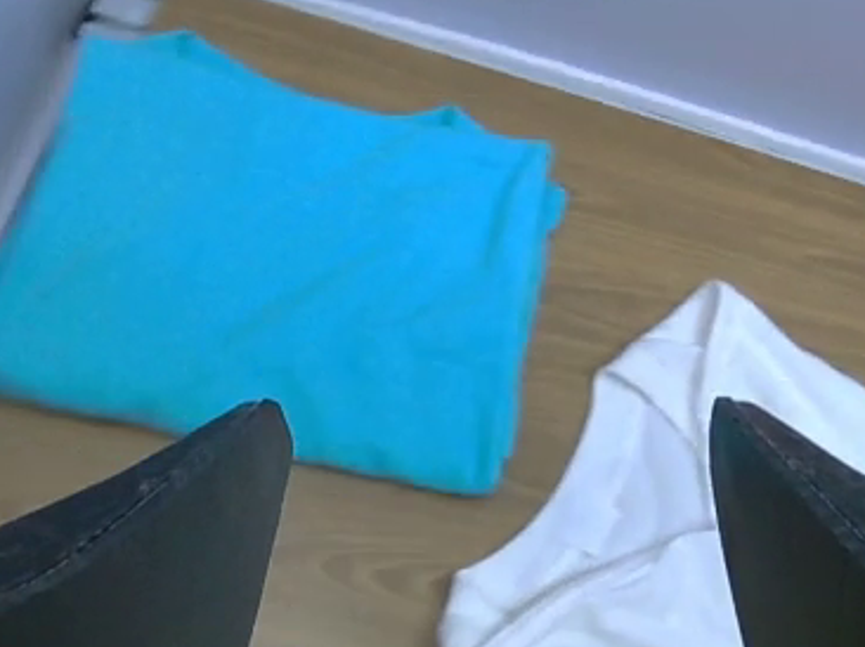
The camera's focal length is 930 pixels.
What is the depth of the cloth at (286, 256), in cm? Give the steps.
True size: about 25.1 cm
Edge pixels: (29, 201), (533, 309)
Size in pixels = sqrt((533 - 29)^2 + (309 - 201)^2) = 515 px
Depth = focal length * true size / size in pixels = 930 * 25.1 / 515 = 45.3 cm
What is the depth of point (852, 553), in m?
0.085
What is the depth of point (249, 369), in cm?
43.4
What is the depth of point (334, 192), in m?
0.490
